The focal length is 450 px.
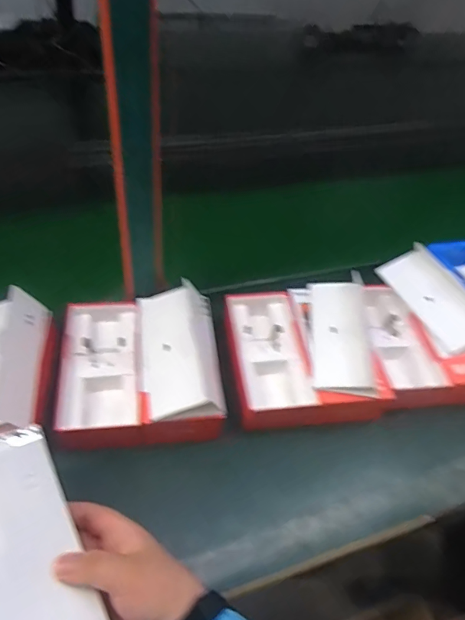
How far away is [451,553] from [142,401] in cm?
92.8

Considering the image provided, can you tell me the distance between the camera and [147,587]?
1.213 ft

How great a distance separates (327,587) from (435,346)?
0.82 m

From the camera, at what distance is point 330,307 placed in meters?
0.61

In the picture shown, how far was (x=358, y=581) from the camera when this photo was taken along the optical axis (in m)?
1.12

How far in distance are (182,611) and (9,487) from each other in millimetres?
174

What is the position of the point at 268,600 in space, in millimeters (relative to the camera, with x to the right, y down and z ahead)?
(91, 732, 1140)

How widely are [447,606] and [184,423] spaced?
91.5 cm

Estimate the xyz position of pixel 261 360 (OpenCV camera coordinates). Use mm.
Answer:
(38, 66, 590)

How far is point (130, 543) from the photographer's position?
40.4 cm

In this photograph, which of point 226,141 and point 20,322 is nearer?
point 20,322

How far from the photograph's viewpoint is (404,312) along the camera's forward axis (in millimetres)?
670

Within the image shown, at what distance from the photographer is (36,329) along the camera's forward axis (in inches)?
21.07

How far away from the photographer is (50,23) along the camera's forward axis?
128.1 centimetres

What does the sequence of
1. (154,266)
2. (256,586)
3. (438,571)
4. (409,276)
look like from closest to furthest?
1. (256,586)
2. (154,266)
3. (409,276)
4. (438,571)

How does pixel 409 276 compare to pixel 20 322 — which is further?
pixel 409 276

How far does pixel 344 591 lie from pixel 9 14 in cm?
169.5

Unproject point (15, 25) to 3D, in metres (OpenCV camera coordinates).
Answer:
(-0.611, -0.800, 1.275)

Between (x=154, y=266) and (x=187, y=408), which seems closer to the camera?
(x=187, y=408)

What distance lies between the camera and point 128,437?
1.673 ft

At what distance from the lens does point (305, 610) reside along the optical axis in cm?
111.9

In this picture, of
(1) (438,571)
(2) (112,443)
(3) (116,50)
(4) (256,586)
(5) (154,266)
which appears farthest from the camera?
(1) (438,571)
